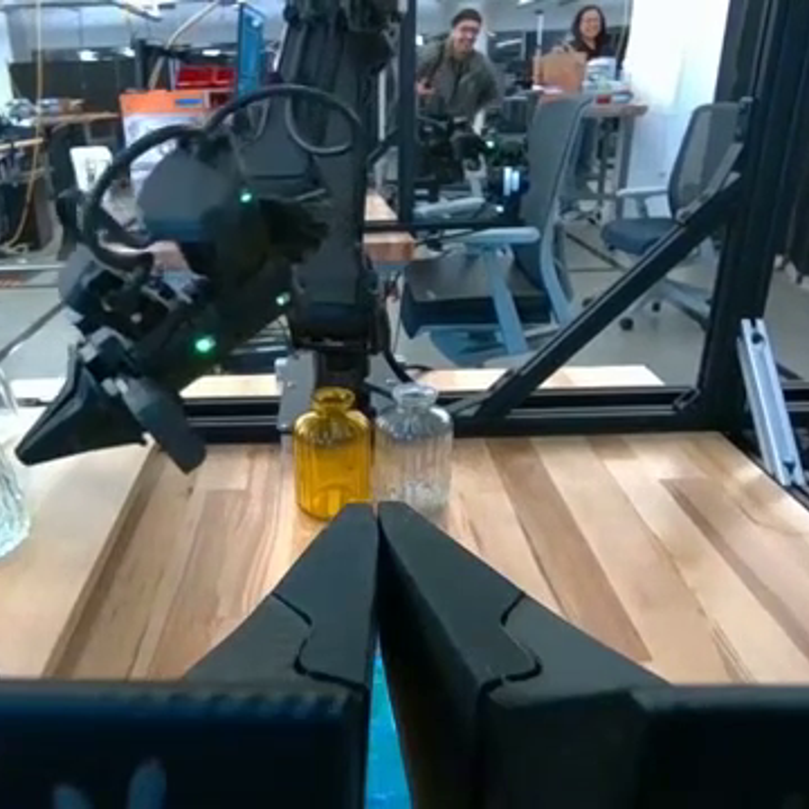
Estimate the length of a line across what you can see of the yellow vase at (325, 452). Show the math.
True span: about 5.8 cm
Edge pixels: (295, 452), (369, 452)
Apparent span = 369 - 295 = 74 px
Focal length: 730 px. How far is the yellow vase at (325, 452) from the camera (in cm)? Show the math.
Depth = focal length * true span / apparent span = 730 * 5.8 / 74 = 57.2 cm
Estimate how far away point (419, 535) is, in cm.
9.0
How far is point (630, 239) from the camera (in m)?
3.543
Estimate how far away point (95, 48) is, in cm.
481.0
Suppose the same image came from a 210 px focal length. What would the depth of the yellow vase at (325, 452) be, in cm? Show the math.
Depth = focal length * true span / apparent span = 210 * 5.8 / 74 = 16.5 cm
